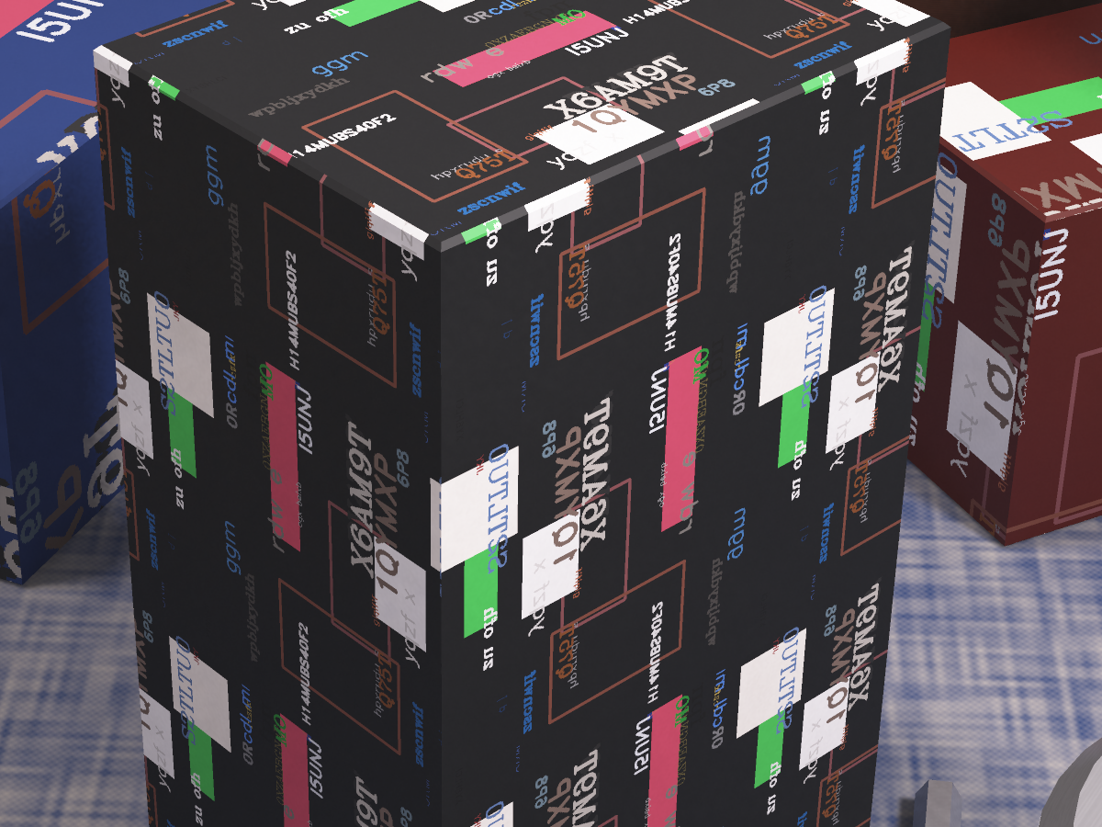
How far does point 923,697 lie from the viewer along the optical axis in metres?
0.538

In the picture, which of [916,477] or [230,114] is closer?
[230,114]

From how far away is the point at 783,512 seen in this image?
426mm

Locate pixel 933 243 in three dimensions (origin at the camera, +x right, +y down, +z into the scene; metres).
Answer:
(0.073, -0.032, 0.571)

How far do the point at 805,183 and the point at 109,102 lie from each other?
0.303 ft

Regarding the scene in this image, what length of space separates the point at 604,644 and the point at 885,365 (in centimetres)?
5.9

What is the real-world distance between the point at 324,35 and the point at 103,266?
170mm

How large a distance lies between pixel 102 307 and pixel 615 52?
0.192 m

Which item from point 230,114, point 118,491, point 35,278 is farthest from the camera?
point 118,491

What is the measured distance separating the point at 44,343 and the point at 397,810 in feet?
0.551

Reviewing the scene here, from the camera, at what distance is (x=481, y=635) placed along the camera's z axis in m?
0.389

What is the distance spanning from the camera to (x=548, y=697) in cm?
40.5

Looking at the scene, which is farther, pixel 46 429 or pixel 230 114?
pixel 46 429

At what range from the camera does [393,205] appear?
0.359 meters

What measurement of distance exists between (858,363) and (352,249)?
9.0 centimetres

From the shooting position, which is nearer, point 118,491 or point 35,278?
point 35,278

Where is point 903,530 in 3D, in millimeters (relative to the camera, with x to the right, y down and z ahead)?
(68, 23, 581)

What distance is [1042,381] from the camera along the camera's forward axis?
0.557 meters

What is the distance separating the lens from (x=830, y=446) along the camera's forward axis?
427 mm

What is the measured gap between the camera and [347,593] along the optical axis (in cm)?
39.6

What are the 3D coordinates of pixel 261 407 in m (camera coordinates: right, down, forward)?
(-0.038, -0.001, 0.395)

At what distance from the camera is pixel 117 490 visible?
0.584 metres

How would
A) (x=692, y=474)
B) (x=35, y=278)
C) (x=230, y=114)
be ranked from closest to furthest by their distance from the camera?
(x=230, y=114)
(x=692, y=474)
(x=35, y=278)
